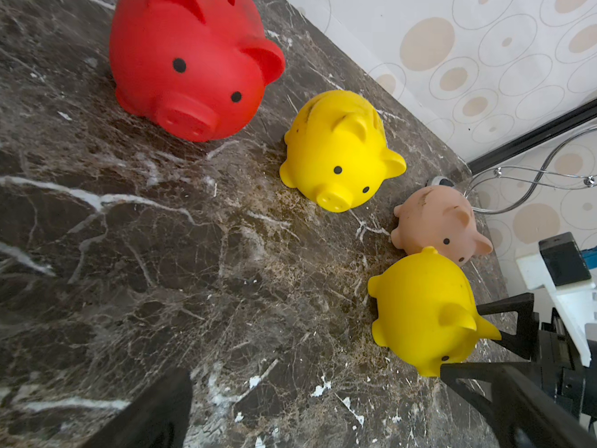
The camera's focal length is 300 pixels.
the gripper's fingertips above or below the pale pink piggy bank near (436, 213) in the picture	Below.
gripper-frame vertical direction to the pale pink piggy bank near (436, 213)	Down.
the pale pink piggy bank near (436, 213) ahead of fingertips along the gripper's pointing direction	11.0 inches.
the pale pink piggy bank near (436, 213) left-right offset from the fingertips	4.9 inches right.
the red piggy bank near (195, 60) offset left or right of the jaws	3.4 inches left.
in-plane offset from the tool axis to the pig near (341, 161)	0.1 inches right, 0.3 inches up.
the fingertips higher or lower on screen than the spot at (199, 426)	Higher.
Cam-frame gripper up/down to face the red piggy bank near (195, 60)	Up.
